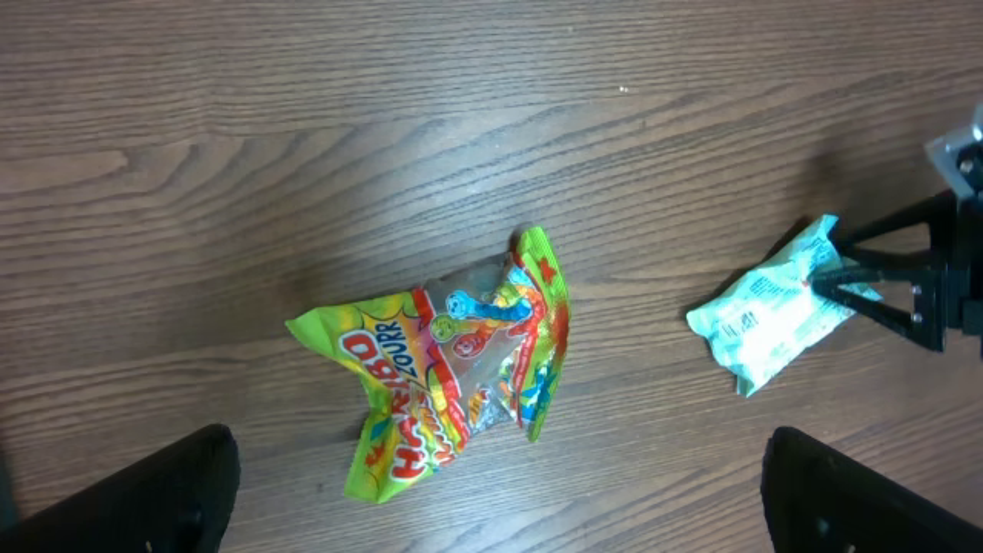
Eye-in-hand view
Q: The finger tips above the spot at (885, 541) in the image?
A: yes
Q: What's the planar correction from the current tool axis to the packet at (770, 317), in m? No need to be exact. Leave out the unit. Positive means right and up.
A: [0.20, -0.11]
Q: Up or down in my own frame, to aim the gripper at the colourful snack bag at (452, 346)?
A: down
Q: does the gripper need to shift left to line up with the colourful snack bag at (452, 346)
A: yes
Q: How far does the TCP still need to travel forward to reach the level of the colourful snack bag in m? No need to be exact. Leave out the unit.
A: 0.17
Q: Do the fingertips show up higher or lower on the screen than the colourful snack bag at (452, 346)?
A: lower
